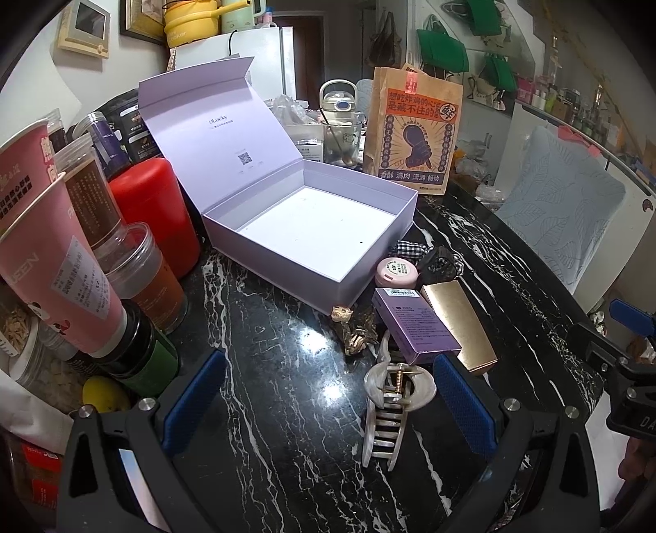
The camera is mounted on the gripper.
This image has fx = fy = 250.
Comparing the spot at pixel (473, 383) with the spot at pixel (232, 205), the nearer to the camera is the spot at pixel (473, 383).
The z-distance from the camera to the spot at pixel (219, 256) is 33.6 cm.
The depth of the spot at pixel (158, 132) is 26.3 cm.
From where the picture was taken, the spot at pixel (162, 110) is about 26.5 cm away.
